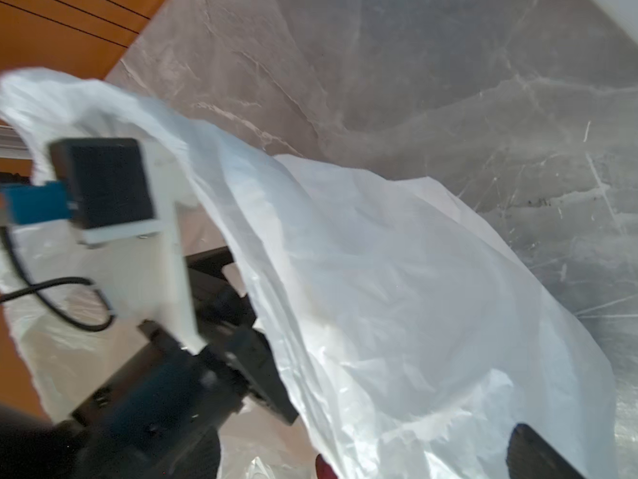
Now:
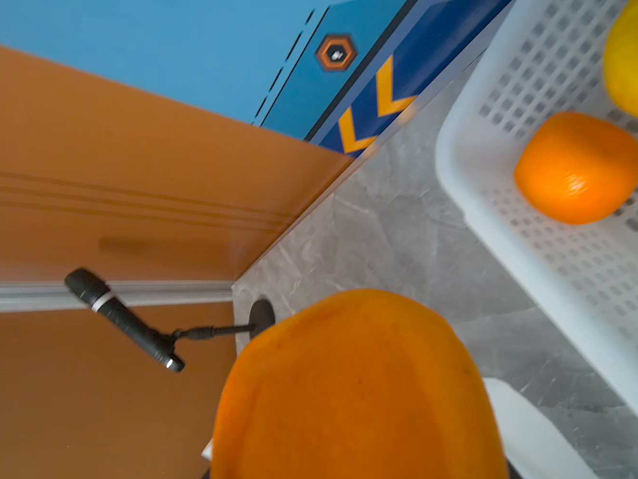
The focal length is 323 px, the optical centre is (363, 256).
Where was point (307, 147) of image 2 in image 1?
out of view
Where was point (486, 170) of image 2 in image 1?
out of view
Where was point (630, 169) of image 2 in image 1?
out of view
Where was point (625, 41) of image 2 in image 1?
out of view
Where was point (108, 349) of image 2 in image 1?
out of view
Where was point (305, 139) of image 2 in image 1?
out of view
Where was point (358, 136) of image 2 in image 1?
out of view
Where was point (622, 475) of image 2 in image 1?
[555, 269]
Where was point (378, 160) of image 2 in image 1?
out of view
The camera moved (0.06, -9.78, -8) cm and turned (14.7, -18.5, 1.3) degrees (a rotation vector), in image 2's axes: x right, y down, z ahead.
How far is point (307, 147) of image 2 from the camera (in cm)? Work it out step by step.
In image 1: out of view, so can't triangulate
Estimated depth: about 48.4 cm
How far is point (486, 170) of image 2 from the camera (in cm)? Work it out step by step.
In image 1: out of view, so can't triangulate
Estimated depth: about 24.4 cm
